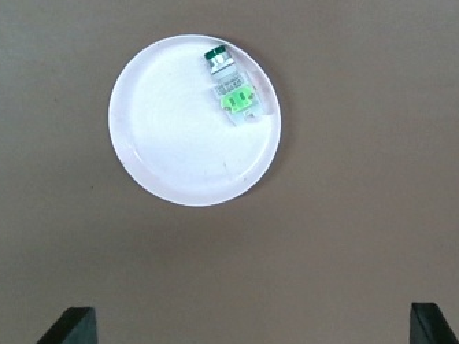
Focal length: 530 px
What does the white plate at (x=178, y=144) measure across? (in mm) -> 184 mm
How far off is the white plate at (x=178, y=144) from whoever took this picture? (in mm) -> 584 mm
